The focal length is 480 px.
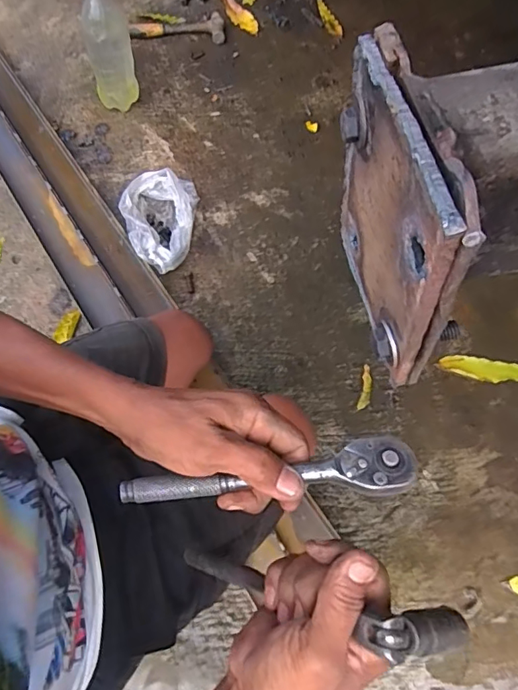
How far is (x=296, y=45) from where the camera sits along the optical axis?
3.561ft

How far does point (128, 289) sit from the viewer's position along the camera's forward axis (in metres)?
0.85

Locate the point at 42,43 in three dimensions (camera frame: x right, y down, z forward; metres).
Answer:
(-0.548, -0.763, 1.058)

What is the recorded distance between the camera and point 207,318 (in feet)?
2.88

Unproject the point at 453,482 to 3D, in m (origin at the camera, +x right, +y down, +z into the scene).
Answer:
(0.292, 0.204, 0.843)

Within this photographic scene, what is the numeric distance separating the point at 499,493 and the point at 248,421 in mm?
656

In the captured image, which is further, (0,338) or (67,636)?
(67,636)

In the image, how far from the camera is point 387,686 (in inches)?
29.32

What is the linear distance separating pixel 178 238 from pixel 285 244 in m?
0.21

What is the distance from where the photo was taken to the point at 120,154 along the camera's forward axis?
964 millimetres

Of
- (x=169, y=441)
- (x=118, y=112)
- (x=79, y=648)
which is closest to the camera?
(x=169, y=441)

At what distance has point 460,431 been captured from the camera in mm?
873

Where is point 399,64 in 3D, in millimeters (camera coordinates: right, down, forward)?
(58, -123, 205)

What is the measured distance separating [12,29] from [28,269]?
67.4 cm

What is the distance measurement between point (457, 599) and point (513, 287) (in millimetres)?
540

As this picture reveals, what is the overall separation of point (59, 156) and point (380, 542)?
93.5 centimetres

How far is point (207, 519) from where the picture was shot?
53.8cm

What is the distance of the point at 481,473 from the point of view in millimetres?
853

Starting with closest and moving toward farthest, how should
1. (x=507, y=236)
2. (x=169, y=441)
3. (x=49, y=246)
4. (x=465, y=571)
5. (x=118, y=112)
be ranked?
(x=507, y=236) → (x=169, y=441) → (x=465, y=571) → (x=49, y=246) → (x=118, y=112)

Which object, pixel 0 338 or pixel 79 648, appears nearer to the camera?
pixel 0 338

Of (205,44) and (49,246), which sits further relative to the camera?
(205,44)

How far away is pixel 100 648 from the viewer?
0.46m

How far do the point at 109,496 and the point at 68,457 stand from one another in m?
0.06
